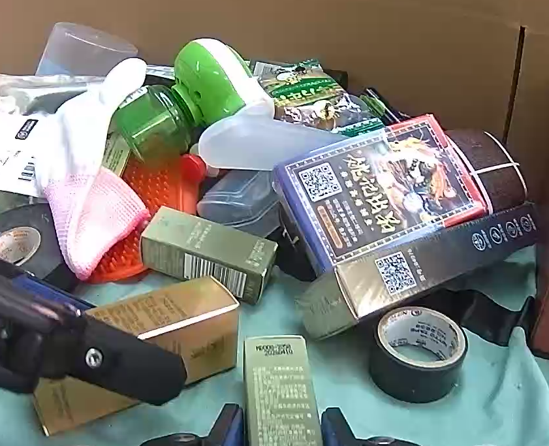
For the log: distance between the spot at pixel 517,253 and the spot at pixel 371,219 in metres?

About 0.115 m, straight-line.

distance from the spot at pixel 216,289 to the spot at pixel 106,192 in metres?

Roughly 0.092 m in a straight line.

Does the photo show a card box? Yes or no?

yes

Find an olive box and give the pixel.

284,418

